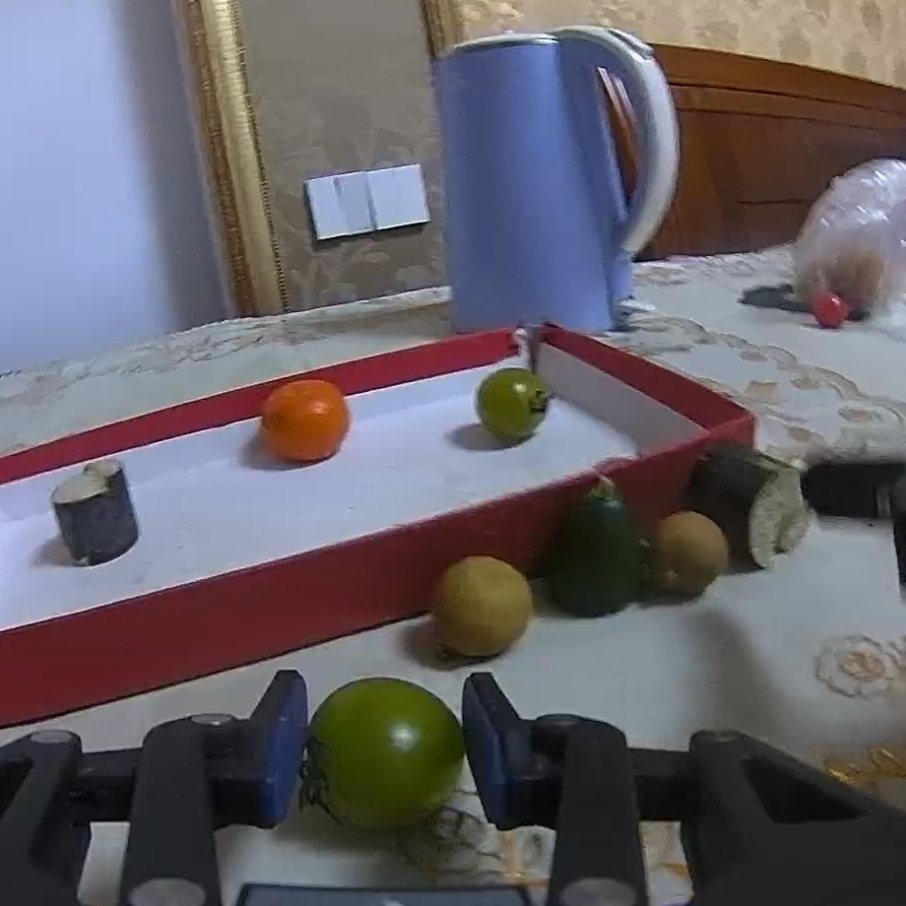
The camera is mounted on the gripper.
Q: Suppose one were moved onto the camera's line of sight to the other, both keeping their distances. Which of the avocado or the blue kettle would do the blocking?
A: the avocado
Q: To set a cup down as far from the avocado as possible, which side of the image should it go on, right or left?
A: left
Q: If a divider is placed between the log stub and the small green fruit at pixel x=512, y=401, on which side of it in the image does the log stub end up, right or left?
A: right
Q: Should I advise someone starting from the blue kettle to search to the right in the image for the large green tomato at pixel x=387, y=751?
A: no
Q: If the true camera distance of the small green fruit at pixel x=512, y=401 were mistakenly recorded as the distance of the log stub, would the recorded value for the log stub be too high or too low?
A: too high
Q: Picture this frame reflected across its horizontal center line. On which side of the blue kettle, right or left, does the log stub land?
A: right
